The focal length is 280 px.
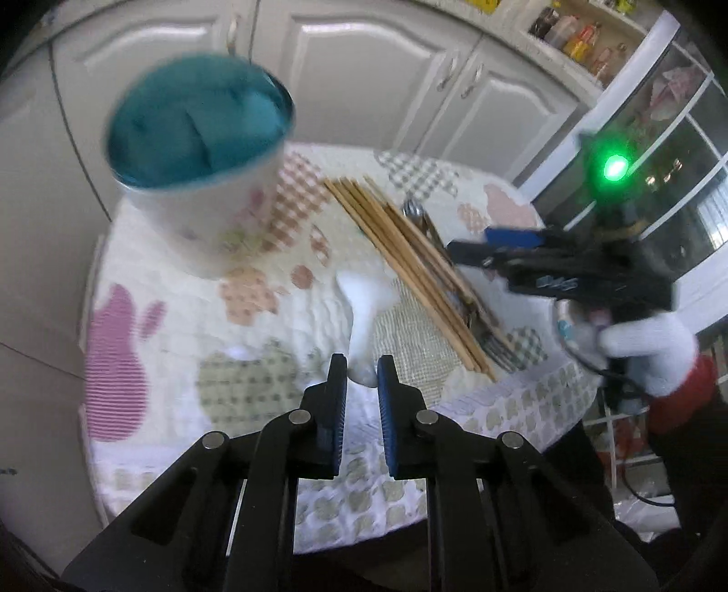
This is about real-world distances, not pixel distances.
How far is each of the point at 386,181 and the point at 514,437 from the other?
0.981 feet

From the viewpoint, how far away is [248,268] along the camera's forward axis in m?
0.217

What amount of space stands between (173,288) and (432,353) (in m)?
0.225

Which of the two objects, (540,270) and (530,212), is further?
(530,212)

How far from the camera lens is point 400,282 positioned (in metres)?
0.253

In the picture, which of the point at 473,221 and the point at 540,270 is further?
the point at 473,221

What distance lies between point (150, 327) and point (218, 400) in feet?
0.262

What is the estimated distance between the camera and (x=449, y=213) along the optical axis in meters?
0.317

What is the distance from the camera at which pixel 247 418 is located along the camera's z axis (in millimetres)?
170

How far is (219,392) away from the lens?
17.2cm

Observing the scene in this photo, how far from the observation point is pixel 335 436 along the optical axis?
0.075 meters

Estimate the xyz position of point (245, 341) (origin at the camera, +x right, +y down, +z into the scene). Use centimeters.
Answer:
(-8.5, 3.2, 19.2)

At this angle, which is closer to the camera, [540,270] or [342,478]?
[540,270]

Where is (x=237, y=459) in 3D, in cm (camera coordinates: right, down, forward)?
(-3.4, 4.5, 6.3)

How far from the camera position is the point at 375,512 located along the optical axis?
0.533ft

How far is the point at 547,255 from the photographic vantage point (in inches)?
5.64

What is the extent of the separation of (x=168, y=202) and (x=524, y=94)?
817 mm

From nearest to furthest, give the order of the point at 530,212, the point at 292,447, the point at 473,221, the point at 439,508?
the point at 439,508 → the point at 292,447 → the point at 473,221 → the point at 530,212

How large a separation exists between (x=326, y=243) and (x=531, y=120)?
78.4 centimetres

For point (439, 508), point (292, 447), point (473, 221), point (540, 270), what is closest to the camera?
point (439, 508)

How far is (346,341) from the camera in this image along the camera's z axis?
0.216 metres

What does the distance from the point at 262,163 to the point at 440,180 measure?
0.277 metres

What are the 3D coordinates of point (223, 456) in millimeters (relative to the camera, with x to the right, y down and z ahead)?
(-37, 43, 60)
